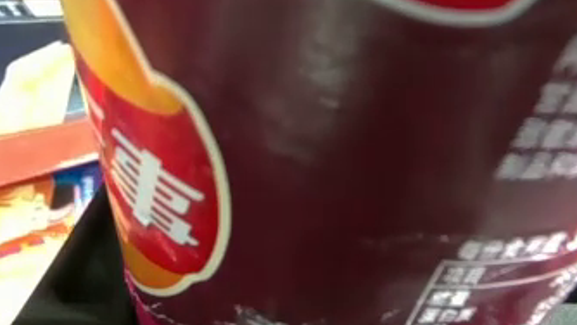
<question>Depth to the point at (57,144), please. Use inches. Roughly is fine. Answer in JSON.</question>
<answer>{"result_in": 18}</answer>
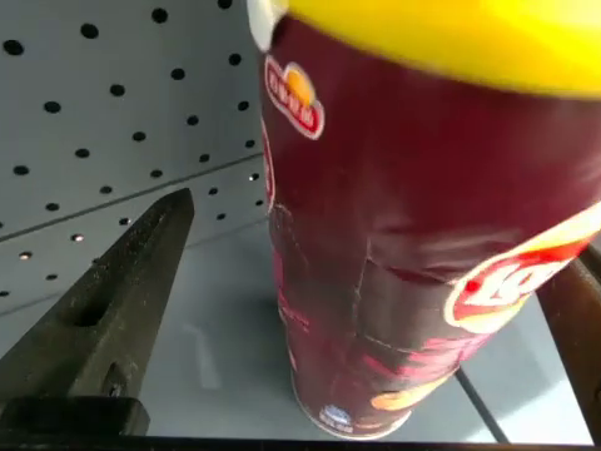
<question>Depth to the point at (239,272), please. Use inches. Roughly is fine. Answer in JSON.</question>
<answer>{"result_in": 9}</answer>
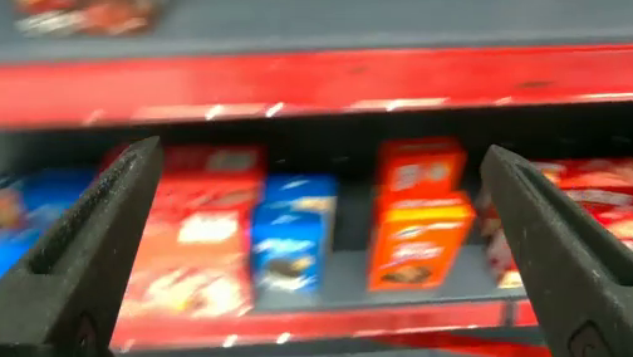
<question>Depth to the point at (75,250), please. Use inches. Roughly is fine. Answer in JSON.</question>
<answer>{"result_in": 3}</answer>
